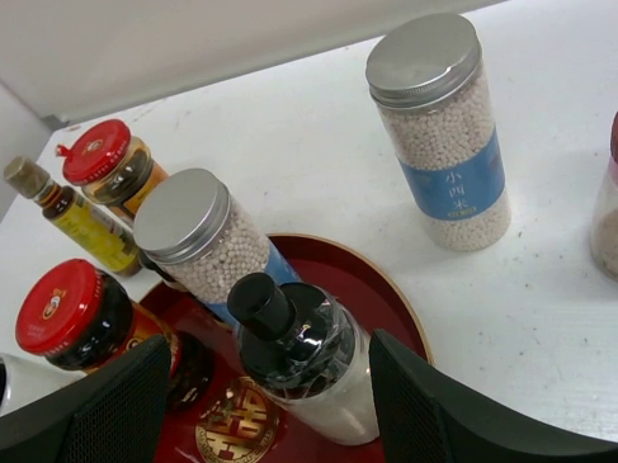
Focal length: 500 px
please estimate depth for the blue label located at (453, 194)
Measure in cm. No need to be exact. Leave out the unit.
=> 30
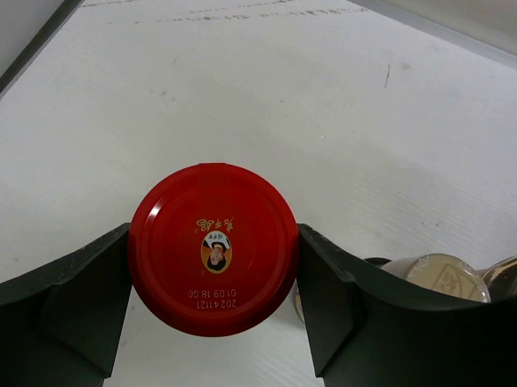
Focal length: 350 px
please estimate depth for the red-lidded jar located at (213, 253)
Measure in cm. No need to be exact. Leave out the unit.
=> 13
